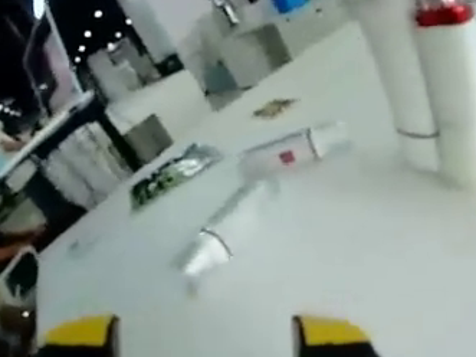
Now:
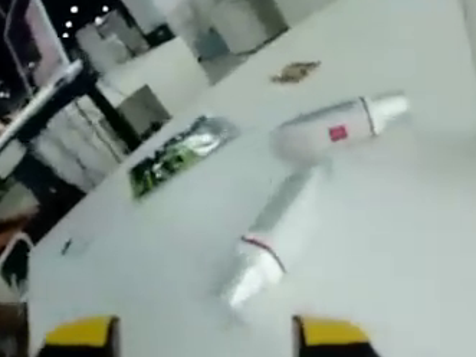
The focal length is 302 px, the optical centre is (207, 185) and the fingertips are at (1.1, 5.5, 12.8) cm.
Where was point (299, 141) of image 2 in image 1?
[257, 164]
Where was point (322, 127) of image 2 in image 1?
[276, 152]
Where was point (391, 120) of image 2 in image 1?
[333, 146]
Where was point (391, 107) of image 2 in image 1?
[333, 135]
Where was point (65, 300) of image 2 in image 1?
[71, 298]
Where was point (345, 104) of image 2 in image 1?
[298, 133]
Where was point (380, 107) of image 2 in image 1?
[323, 135]
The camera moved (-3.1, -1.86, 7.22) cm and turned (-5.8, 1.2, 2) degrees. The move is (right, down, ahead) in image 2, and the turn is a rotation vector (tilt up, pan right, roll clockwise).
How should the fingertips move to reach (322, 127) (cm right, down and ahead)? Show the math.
Same point in image 1: (276, 152)
Lens distortion: too large to triangulate
Depth by eye ≈ 23.1 cm
Right of the camera ≈ 9.5 cm
Down from the camera ≈ -4.7 cm
From the fingertips = (right, down, depth) - fingertips = (9.5, -4.7, 23.1) - (1.1, 5.5, 12.8) = (8.4, -10.2, 10.3) cm
Would closing now pinch that exact spot? no
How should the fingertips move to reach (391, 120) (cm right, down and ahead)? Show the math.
Same point in image 1: (333, 146)
Lens distortion: too large to triangulate
Depth by eye ≈ 21.7 cm
Right of the camera ≈ 15.7 cm
Down from the camera ≈ -5.5 cm
From the fingertips = (right, down, depth) - fingertips = (15.7, -5.5, 21.7) - (1.1, 5.5, 12.8) = (14.6, -11.0, 8.9) cm
Would closing now pinch that exact spot? no
